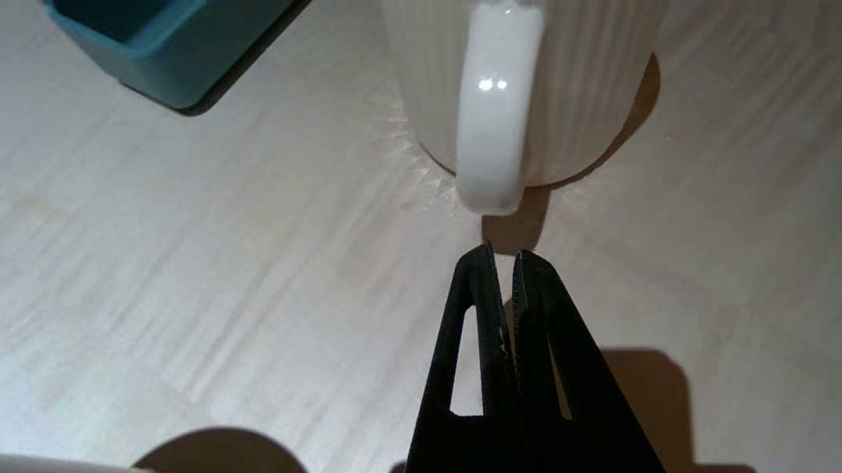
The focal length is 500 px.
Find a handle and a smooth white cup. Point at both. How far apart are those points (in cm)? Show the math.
Handle: at (504, 24), depth ≈ 12.2 cm
Smooth white cup: at (521, 71), depth ≈ 12.3 cm
Gap across the image ≈ 1.2 cm
Depth gap = 12.3 - 12.2 = 0.1 cm
Straight-line distance = √(gap across the image² + depth gap²) = √(1.2² + 0.1²) = 1.2 cm
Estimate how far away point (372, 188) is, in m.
0.203
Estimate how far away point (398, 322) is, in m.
0.181
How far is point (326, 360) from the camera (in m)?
0.177
